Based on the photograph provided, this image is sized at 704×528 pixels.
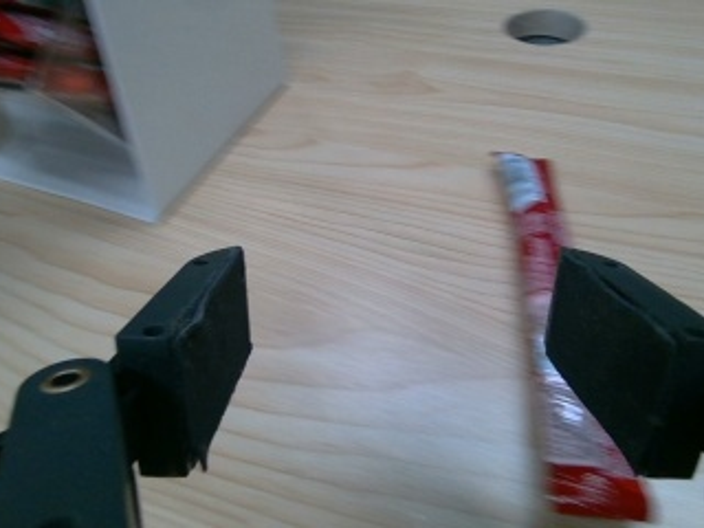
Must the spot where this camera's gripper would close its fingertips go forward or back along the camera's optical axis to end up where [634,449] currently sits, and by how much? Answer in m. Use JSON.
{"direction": "back", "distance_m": 0.038}

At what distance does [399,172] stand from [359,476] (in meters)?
0.14

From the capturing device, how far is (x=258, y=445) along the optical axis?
151 mm

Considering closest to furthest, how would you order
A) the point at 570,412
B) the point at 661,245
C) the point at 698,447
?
the point at 698,447, the point at 570,412, the point at 661,245

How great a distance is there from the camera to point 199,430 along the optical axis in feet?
0.25

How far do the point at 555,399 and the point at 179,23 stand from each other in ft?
0.67

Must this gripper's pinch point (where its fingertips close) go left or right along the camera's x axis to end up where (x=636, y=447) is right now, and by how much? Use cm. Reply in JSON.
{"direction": "right", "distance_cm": 3.4}

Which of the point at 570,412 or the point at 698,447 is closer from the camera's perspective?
the point at 698,447

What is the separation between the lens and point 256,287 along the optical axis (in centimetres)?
19.2

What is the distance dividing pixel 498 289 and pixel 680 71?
0.610ft

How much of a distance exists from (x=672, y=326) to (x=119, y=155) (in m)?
0.26

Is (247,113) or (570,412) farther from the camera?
(247,113)

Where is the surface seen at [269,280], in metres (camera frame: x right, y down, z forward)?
(-0.033, 0.007, 0.194)

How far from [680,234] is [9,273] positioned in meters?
0.28

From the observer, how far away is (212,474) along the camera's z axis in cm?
14.7

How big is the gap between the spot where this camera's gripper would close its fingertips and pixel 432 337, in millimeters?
63

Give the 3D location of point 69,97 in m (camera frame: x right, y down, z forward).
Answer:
(-0.103, -0.061, 0.175)

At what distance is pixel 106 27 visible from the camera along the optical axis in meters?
0.17

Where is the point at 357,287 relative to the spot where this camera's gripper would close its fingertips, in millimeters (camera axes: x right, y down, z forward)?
(-8, 3, 74)

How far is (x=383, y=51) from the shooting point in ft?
0.99

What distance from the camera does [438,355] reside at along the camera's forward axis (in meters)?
0.17

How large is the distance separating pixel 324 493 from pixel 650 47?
299 mm

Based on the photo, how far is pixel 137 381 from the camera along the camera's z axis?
7.0cm

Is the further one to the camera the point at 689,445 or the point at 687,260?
the point at 687,260

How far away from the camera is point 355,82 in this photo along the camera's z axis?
283 millimetres

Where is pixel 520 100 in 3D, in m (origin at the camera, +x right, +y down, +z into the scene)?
(0.091, -0.088, 0.255)

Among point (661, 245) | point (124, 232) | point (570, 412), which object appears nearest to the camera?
point (570, 412)
